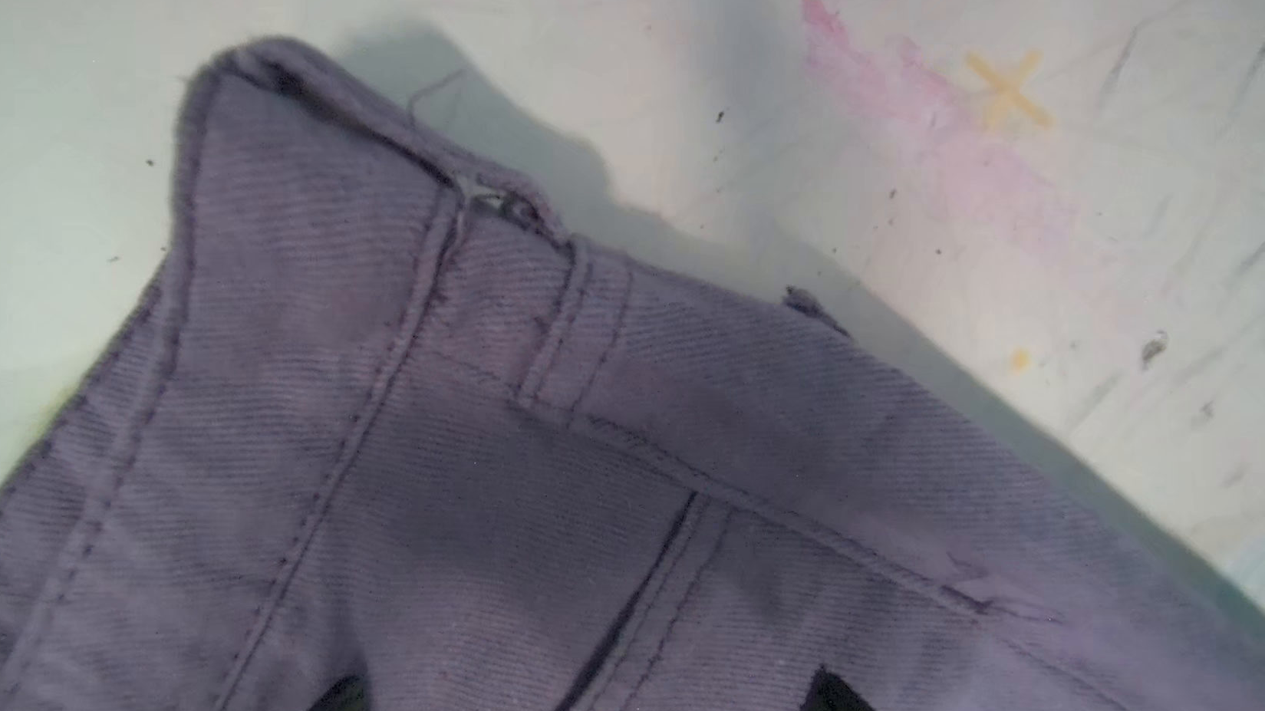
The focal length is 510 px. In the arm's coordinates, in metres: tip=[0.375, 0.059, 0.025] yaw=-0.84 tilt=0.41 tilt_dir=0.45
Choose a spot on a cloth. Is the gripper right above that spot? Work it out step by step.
Cloth: pixel (430, 455)
Going straight down, the gripper lands at: (571, 657)
Gap right in the picture ≈ -0.028 m
Gap up in the picture ≈ 0.040 m
Picture right, in the arm's axes = (cos(yaw), sin(yaw)) = (cos(-0.84), sin(-0.84)) = (0.667, -0.745)
Picture up, in the arm's axes = (-sin(yaw), cos(yaw)) = (0.745, 0.667)
Move = gap right · picture right + gap up · picture up = -0.028 · (0.667, -0.745) + 0.040 · (0.745, 0.667) = (0.011, 0.048) m
Goal = tip + move = (0.375, 0.059) + (0.011, 0.048) = (0.386, 0.107) m
Distance to move = √(0.011² + 0.048²) = 0.049 m
Lined up (within 0.02 m)? 0.049 ≥ 0.02, so no
